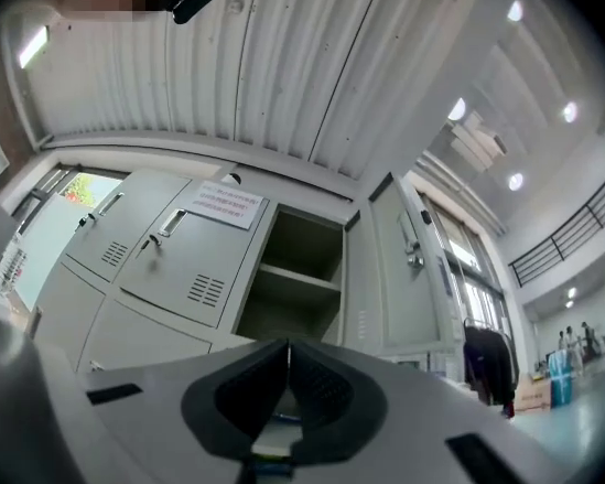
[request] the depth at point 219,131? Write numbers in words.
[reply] One hundred thirty-three centimetres
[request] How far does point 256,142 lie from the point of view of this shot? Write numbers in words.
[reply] One hundred forty centimetres
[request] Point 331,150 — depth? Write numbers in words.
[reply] One hundred thirty-nine centimetres
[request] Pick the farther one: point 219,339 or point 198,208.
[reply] Point 198,208
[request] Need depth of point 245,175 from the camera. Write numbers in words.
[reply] One hundred thirty-two centimetres
